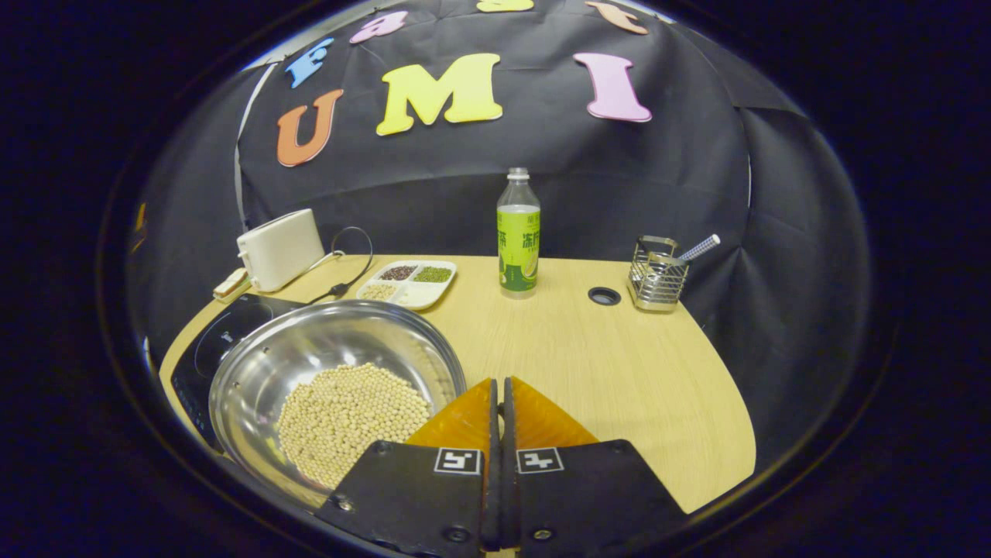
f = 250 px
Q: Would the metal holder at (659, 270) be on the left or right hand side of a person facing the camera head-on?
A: left
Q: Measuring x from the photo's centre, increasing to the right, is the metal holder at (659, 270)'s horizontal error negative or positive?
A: positive
